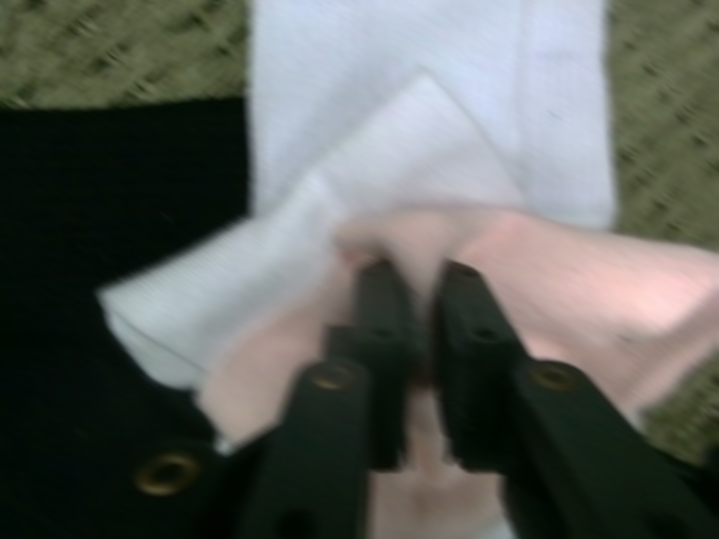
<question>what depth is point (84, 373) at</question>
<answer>Around 11.0 cm</answer>
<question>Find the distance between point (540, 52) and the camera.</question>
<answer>Around 13.5 cm</answer>
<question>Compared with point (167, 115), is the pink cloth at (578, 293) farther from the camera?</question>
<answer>No</answer>
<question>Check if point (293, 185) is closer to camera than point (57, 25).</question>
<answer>Yes</answer>
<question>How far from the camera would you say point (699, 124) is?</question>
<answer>Around 15.3 cm</answer>
